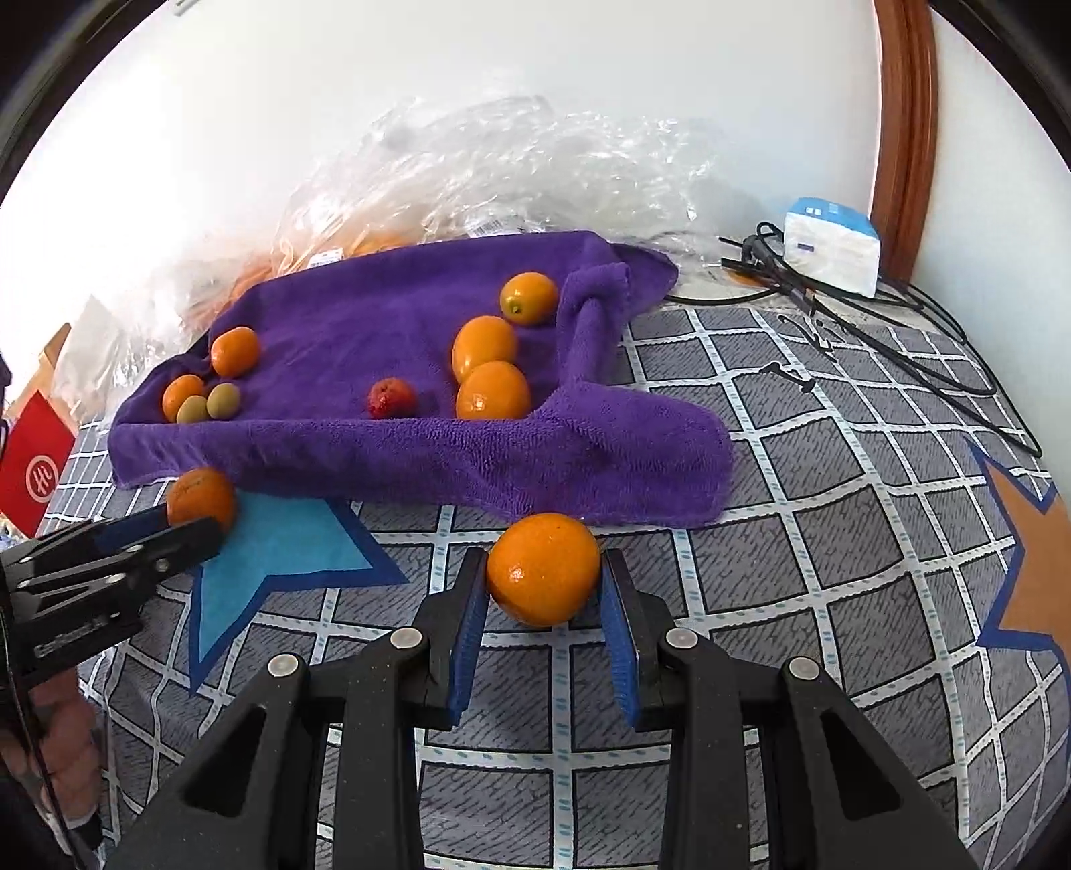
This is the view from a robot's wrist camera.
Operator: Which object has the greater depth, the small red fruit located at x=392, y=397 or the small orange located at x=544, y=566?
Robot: The small red fruit.
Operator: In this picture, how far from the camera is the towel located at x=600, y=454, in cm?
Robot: It's about 13.1 centimeters away.
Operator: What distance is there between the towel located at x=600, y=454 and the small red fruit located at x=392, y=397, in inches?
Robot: About 4.0 inches, straight-line.
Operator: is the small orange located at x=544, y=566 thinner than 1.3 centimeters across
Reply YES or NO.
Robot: NO.
